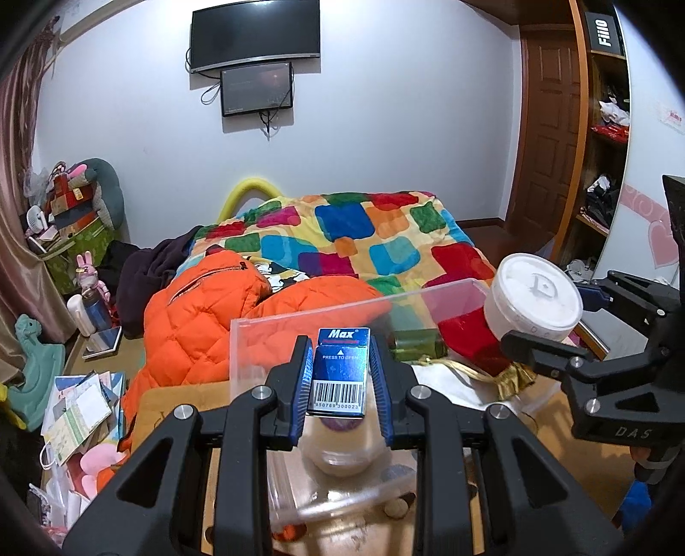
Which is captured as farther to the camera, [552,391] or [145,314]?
[145,314]

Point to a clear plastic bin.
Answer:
[300,321]

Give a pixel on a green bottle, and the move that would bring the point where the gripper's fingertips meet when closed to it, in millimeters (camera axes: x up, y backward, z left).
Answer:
[418, 344], offset (-30, -105, -71)

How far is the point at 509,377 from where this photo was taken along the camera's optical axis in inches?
5.97

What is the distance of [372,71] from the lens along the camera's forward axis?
1.259 meters

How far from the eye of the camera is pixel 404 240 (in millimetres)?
720

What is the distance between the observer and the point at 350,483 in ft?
0.505

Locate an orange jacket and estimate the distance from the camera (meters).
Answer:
(206, 317), 0.312 meters

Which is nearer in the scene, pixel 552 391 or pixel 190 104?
pixel 552 391

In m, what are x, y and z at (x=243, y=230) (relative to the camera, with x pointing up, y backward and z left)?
(0.142, -0.764, 0.306)

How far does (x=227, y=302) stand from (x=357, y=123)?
1.510 m

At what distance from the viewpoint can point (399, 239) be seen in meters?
0.726

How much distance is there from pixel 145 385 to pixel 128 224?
1.489 m

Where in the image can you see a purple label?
(342,424)

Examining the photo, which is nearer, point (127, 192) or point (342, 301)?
point (342, 301)

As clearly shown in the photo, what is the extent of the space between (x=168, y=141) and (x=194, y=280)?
135.5 cm

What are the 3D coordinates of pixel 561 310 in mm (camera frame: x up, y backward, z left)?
(-20, -112, -127)

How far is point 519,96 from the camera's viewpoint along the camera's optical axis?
1452mm

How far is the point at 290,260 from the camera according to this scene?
67.4cm

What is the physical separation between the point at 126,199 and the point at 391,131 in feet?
5.872

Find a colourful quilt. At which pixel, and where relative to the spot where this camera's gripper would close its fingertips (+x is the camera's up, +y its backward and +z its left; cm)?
(364, 231), offset (16.4, -62.4, -6.3)

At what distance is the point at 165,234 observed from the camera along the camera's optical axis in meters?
1.423
